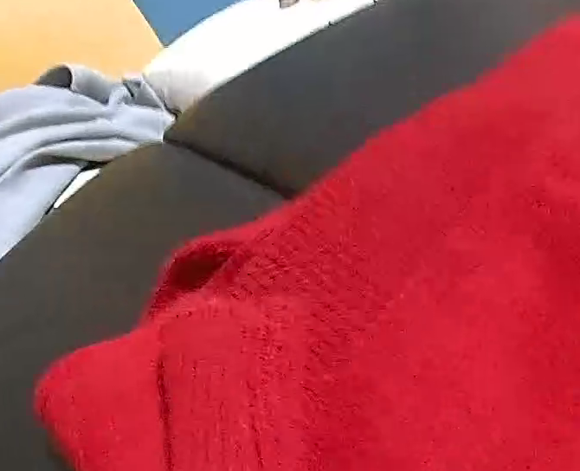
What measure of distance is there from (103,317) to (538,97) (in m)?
0.253

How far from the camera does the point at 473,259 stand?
6.74 inches

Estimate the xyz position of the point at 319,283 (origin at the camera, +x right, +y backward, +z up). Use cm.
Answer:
(1.0, -17.6, -1.6)

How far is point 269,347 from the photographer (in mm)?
158

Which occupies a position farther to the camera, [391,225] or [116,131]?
[116,131]

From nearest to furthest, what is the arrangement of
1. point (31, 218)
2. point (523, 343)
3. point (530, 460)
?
1. point (530, 460)
2. point (523, 343)
3. point (31, 218)

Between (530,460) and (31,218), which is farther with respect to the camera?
(31,218)

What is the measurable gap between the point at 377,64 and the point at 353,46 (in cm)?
4.7

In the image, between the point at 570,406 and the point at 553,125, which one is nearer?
the point at 570,406

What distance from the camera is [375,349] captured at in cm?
15.3

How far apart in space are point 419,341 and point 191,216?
19.5cm

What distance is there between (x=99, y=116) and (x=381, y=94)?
0.488 m

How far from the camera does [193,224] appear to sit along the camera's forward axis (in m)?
0.308

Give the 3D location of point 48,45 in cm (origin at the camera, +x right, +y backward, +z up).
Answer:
(-38.1, -78.2, 33.9)

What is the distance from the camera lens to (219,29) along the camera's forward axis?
0.777 meters

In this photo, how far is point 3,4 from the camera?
0.726m

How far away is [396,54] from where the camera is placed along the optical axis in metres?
0.389

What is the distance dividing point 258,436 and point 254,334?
0.113ft

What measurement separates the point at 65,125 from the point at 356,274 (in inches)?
23.54

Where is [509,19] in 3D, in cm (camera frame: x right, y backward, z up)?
(17.6, -39.2, 19.0)

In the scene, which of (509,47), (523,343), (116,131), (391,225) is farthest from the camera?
(116,131)

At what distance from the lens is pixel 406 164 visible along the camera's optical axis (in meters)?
0.212

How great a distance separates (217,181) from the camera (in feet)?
1.089
